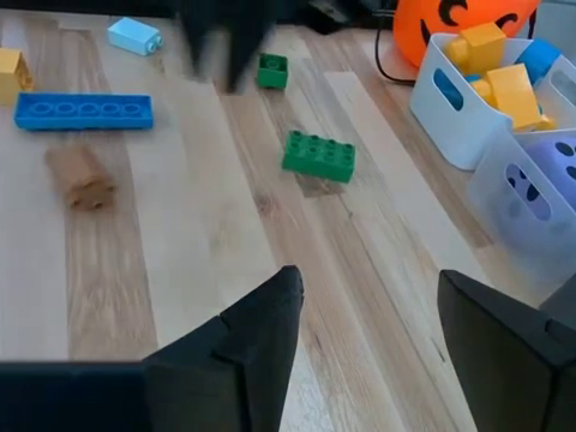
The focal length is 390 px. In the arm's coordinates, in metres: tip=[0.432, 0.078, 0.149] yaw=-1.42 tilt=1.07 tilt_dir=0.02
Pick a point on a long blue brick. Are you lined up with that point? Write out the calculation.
Long blue brick: at (83, 111)
Where the gripper would land if it went straight down: (287, 420)
Offset right in the image ≈ -0.192 m
Offset up in the image ≈ 0.218 m
Image right, in the arm's axes = (cos(yaw), sin(yaw)) = (cos(-1.42), sin(-1.42)) = (0.150, -0.989)
Image up, in the arm's axes = (-sin(yaw), cos(yaw)) = (0.989, 0.150)
Move = offset right × image right + offset up × image up = -0.192 × (0.150, -0.989) + 0.218 × (0.989, 0.150) = (0.187, 0.223) m
Goal = tip + move = (0.432, 0.078) + (0.187, 0.223) = (0.619, 0.301) m
Length of the move = √(0.187² + 0.223²) = 0.291 m
Lined up (within 0.02 m)? 0.291 ≥ 0.02, so no
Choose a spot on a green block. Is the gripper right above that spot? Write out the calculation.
Green block: at (318, 157)
Where the gripper would land if it went straight down: (287, 420)
Offset right in the image ≈ 0.007 m
Offset up in the image ≈ 0.208 m
Image right, in the arm's axes = (cos(yaw), sin(yaw)) = (cos(-1.42), sin(-1.42)) = (0.150, -0.989)
Image up, in the arm's axes = (-sin(yaw), cos(yaw)) = (0.989, 0.150)
Move = offset right × image right + offset up × image up = 0.007 × (0.150, -0.989) + 0.208 × (0.989, 0.150) = (0.207, 0.024) m
Goal = tip + move = (0.432, 0.078) + (0.207, 0.024) = (0.639, 0.102) m
Length of the move = √(0.207² + 0.024²) = 0.208 m
Lined up (within 0.02 m)? 0.208 ≥ 0.02, so no
